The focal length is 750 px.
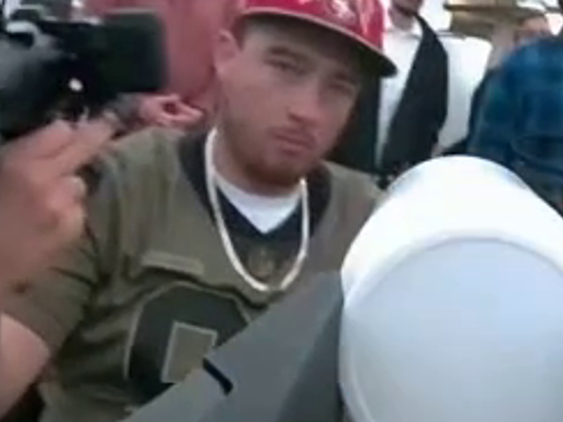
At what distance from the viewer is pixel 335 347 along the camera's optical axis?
0.09 metres

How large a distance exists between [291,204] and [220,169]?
0.230 ft

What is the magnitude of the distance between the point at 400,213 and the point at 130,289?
22.41 inches

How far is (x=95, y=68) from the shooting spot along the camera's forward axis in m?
0.41

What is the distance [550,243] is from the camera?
0.08 meters

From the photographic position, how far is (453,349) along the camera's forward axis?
8.5 cm

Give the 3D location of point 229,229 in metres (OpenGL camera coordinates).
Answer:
(-0.042, -0.015, -0.660)

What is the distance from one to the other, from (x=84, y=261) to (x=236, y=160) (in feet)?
0.48

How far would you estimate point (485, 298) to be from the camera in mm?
84

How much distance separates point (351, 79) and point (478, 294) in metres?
0.53

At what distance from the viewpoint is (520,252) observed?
83mm

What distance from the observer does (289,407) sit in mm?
68

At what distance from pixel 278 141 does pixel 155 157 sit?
0.394ft

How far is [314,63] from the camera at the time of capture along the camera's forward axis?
58.6 centimetres

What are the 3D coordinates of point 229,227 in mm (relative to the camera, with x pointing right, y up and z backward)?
(-42, -13, -660)

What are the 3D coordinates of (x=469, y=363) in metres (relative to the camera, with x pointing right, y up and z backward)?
(0.022, -0.018, -0.085)

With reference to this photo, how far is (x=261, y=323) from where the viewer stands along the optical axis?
86 mm

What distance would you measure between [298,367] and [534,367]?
3.0 centimetres
